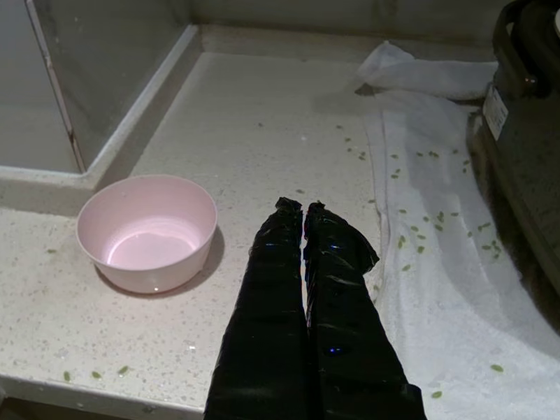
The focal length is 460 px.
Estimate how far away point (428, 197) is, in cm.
48.1
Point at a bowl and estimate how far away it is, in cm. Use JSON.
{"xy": [146, 221], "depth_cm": 43.9}
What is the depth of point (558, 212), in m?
0.337
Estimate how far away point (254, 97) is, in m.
0.631
